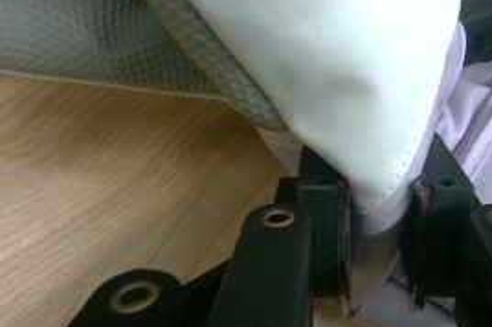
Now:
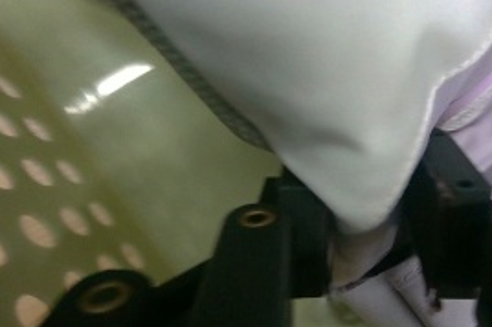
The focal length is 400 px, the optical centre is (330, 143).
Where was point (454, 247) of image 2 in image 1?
moved
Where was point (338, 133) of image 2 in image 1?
moved
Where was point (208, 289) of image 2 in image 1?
on the gripper
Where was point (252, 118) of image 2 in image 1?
moved
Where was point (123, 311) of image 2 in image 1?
on the gripper
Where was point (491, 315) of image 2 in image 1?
on the gripper
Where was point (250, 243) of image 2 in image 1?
on the gripper
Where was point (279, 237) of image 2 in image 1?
on the gripper
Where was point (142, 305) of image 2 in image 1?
on the gripper
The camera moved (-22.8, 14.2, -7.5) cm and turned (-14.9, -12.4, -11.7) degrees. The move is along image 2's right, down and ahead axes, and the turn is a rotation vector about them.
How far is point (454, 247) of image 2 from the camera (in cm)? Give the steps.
In image 1: it moved, so can't triangulate
Depth: about 7.3 cm
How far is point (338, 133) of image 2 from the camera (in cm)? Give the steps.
In image 1: it moved, so can't triangulate
Depth: about 7.8 cm
